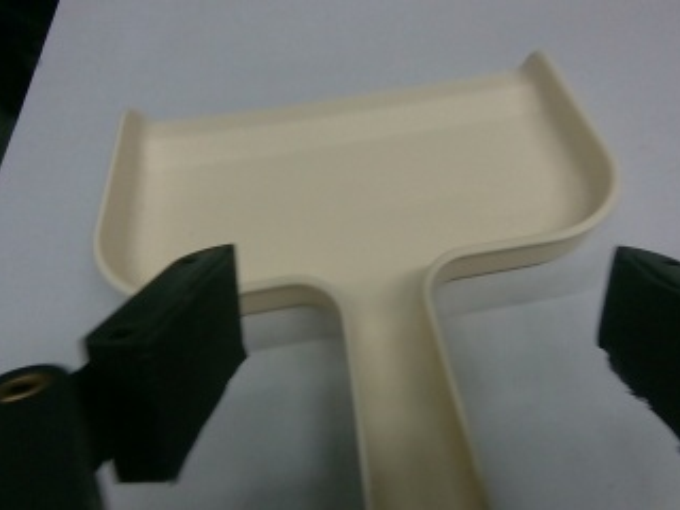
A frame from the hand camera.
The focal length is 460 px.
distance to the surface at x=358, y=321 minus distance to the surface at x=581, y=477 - 32mm
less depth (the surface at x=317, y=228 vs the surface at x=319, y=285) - the surface at x=319, y=285
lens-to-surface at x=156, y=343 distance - 68mm
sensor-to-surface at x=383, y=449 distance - 126mm
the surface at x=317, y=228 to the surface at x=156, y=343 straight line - 107mm
